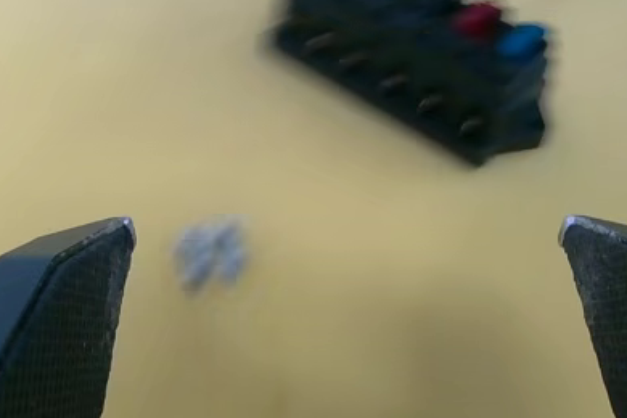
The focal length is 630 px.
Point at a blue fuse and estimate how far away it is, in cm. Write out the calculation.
Position in the image: (524, 42)
Edges: (499, 41), (545, 41)
Size in pixels = 545 - 499 = 46 px
True size ≈ 1.5 cm
Distance from the camera = focal length × true size / size in pixels = 630 × 1.5 / 46 = 20.5 cm
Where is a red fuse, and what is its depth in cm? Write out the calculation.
Position in the image: (478, 20)
Edges: (459, 13), (497, 25)
Size in pixels = √((497 - 459)² + (25 - 13)²) = 40 px
True size ≈ 1.3 cm
Distance from the camera = focal length × true size / size in pixels = 630 × 1.3 / 40 = 20.5 cm
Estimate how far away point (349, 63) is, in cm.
21.5
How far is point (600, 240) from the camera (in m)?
0.091
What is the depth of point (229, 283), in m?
0.160
